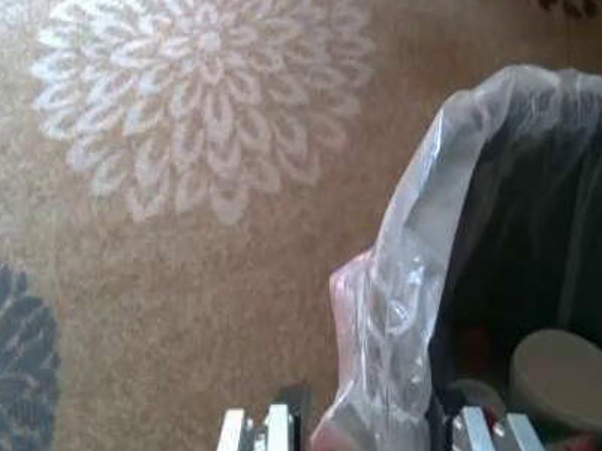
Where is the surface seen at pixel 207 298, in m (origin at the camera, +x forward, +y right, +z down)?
(0.510, -0.095, 0.057)

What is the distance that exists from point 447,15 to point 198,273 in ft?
1.588

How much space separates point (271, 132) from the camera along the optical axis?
614 millimetres

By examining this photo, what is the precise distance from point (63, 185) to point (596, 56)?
0.705 meters

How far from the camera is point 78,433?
1.473 ft

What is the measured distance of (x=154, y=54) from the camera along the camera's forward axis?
665 millimetres

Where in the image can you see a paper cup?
[574, 384]

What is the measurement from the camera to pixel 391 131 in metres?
0.628

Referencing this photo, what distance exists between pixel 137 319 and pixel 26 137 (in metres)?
0.240

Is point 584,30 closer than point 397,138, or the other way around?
point 397,138

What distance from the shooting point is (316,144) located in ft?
1.998

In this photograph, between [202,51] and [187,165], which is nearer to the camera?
[187,165]

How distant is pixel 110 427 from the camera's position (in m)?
0.452

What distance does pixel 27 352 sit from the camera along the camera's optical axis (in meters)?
0.482

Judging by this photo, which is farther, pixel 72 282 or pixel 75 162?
pixel 75 162

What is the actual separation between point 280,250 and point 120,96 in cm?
26.4

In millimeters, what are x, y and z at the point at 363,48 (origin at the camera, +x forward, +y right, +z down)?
(701, 91, -191)

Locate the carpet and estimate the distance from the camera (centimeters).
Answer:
(81, 252), 53.2 centimeters

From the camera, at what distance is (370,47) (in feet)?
2.303
